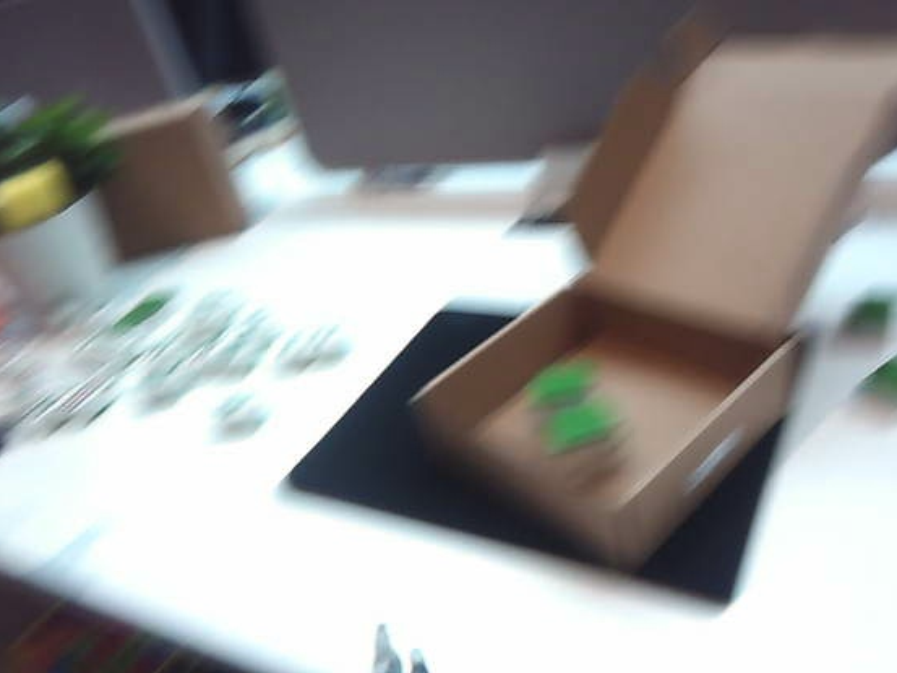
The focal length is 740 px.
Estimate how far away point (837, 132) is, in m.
0.545
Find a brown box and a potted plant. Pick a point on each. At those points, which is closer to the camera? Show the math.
Brown box: at (180, 169), depth ≈ 104.6 cm
Potted plant: at (42, 193), depth ≈ 91.0 cm
Depths: 91.0 < 104.6
Closer to the camera: potted plant
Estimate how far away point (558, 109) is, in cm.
90.6
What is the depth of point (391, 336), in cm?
76.4
